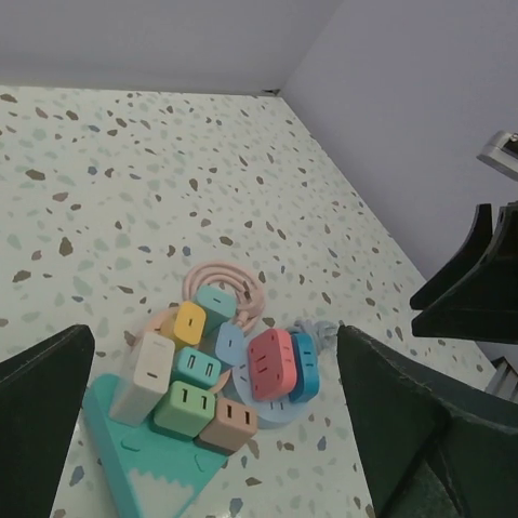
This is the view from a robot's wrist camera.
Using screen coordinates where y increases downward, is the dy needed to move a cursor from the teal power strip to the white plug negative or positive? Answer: Negative
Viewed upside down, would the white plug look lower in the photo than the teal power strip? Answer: Yes
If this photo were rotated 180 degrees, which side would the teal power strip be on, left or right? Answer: Right
